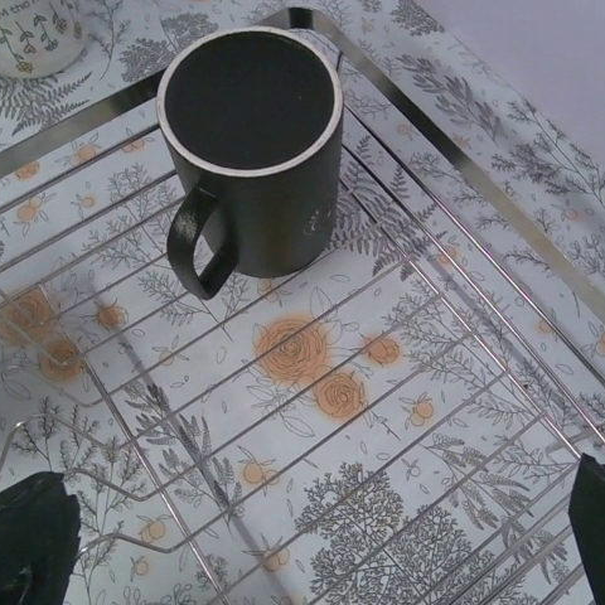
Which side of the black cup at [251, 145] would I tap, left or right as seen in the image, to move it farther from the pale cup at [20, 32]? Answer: left
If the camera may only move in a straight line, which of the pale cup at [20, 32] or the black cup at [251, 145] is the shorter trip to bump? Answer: the black cup
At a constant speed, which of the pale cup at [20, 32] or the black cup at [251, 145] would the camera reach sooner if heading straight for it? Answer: the black cup
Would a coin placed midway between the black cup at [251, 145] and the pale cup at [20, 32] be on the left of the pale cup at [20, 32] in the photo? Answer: no
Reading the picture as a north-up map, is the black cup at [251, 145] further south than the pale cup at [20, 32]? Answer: yes
